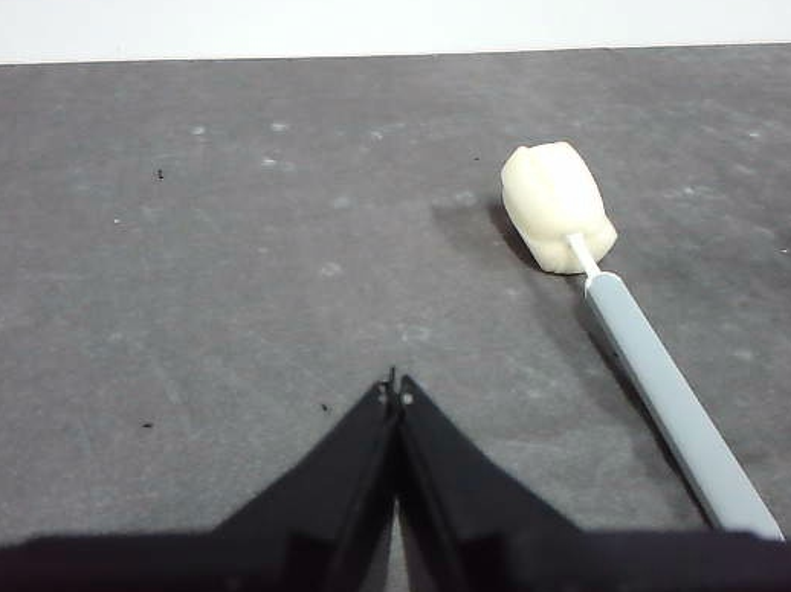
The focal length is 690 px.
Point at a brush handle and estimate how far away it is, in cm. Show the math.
Location: (727, 495)
Endpoints: (658, 425), (699, 400)
Span in the image = sqrt((699 - 658)^2 + (425 - 400)^2) = 48 px
Real span ≈ 1.9 cm
Distance from the camera = focal length * real span / span in the image = 690 * 1.9 / 48 = 27.3 cm
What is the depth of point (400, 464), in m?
0.111
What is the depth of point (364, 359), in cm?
32.8
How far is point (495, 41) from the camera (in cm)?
77.1
